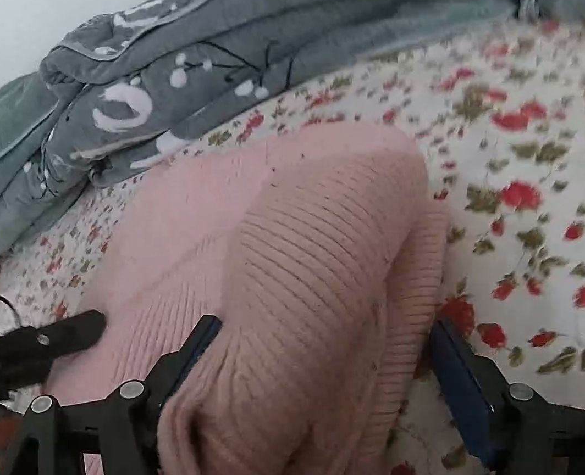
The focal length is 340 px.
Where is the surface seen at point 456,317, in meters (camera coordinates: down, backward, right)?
(0.030, -0.112, 0.060)

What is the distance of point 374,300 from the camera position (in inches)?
3.92

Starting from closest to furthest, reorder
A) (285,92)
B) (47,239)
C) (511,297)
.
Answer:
(511,297)
(285,92)
(47,239)

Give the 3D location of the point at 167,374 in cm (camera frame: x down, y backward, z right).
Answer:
(3.6, -8.2, -3.4)

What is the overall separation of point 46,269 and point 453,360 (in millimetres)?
552

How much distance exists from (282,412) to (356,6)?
33.3 centimetres

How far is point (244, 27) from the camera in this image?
0.29m

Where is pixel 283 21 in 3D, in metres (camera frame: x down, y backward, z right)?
(-0.210, -0.283, -0.013)

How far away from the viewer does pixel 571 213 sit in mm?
112

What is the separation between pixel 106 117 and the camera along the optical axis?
36.6cm

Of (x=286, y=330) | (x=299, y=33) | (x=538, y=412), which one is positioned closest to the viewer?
(x=538, y=412)

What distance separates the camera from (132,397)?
2.80 inches

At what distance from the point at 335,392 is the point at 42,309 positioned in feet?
1.41

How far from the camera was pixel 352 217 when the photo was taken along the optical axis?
99 mm

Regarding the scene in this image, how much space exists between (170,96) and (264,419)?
365 millimetres

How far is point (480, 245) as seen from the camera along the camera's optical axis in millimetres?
127

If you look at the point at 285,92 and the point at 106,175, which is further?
the point at 106,175

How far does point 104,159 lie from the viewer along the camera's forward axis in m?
0.44

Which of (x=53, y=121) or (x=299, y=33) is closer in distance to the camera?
(x=299, y=33)

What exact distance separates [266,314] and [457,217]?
10.3 cm

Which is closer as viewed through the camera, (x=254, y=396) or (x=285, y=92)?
(x=254, y=396)

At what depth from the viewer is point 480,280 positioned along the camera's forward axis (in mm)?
117
